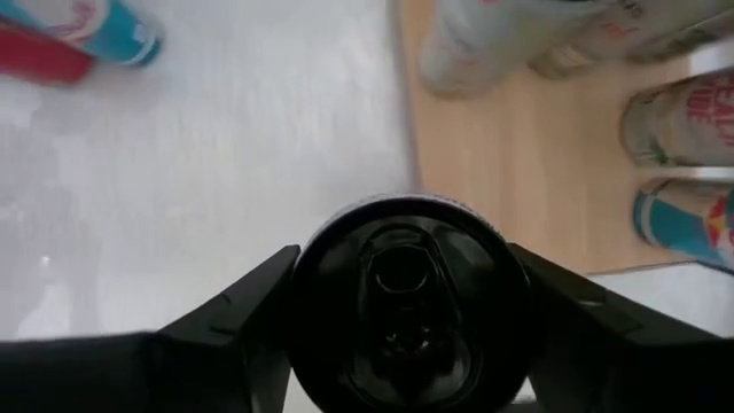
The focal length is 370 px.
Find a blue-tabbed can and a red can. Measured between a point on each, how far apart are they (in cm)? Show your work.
Blue-tabbed can: pixel (684, 208), depth: about 23.4 cm
Red can: pixel (39, 59), depth: about 25.4 cm
Gap across the image: about 43.9 cm
Depth gap = 25.4 - 23.4 = 2.0 cm
Distance = sqrt(gap across the image^2 + depth gap^2) = sqrt(43.9^2 + 2.0^2) = 43.9 cm
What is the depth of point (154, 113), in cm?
30.7
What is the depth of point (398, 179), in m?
0.314
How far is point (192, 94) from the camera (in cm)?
30.5
